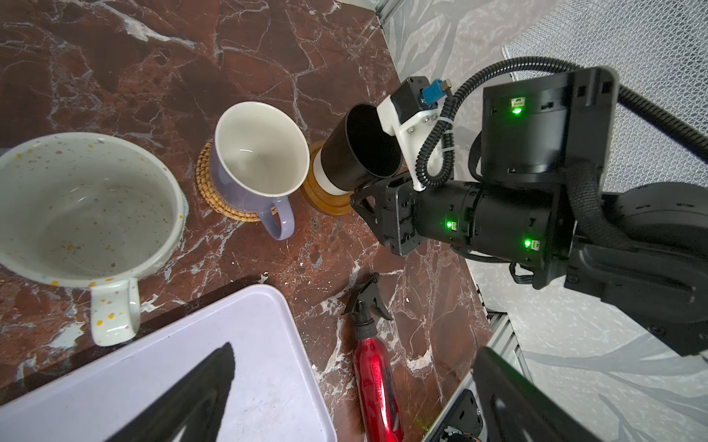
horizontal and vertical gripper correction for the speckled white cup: Left 8.9 inches / up 0.1 inches.
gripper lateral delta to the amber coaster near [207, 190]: Left 6.3 inches.
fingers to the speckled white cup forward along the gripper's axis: 5.7 inches.
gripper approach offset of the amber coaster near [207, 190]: 8.0 inches.
